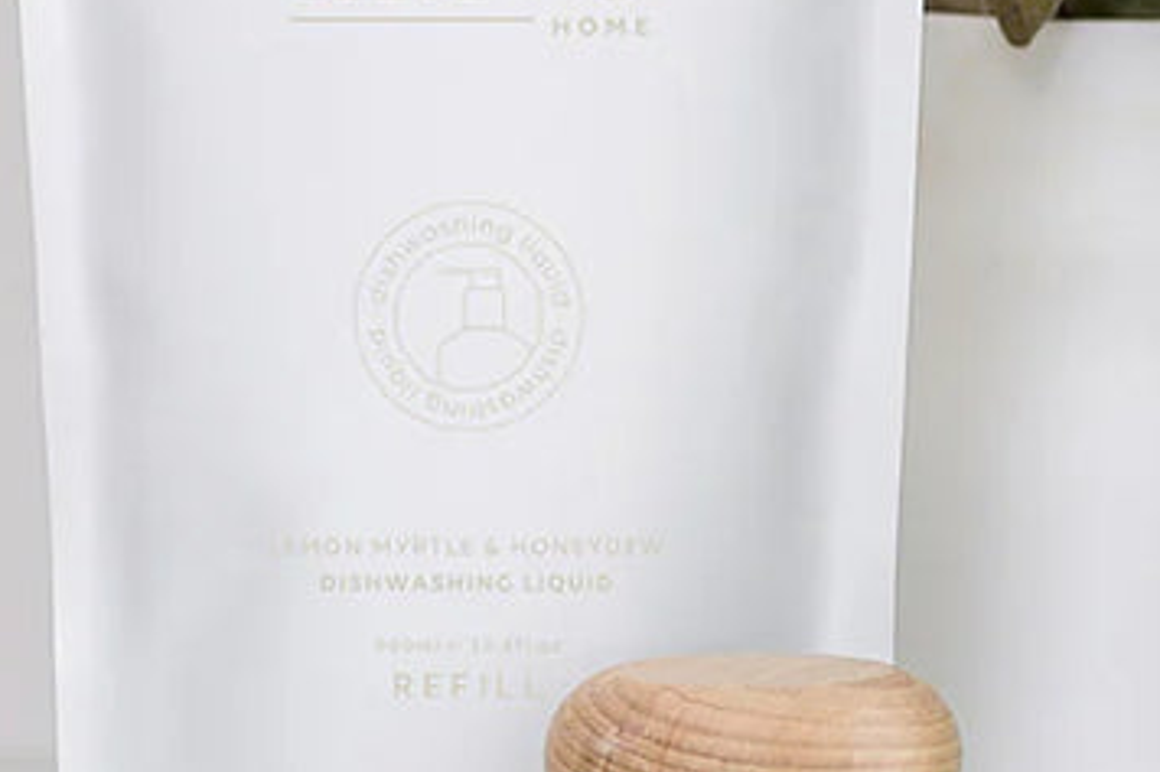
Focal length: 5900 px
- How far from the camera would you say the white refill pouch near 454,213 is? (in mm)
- Somewhere near 1096 mm.
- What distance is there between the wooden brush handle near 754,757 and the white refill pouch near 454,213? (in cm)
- About 12.7 cm, straight-line.
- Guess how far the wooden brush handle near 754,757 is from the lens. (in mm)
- The wooden brush handle near 754,757 sits about 1023 mm away.
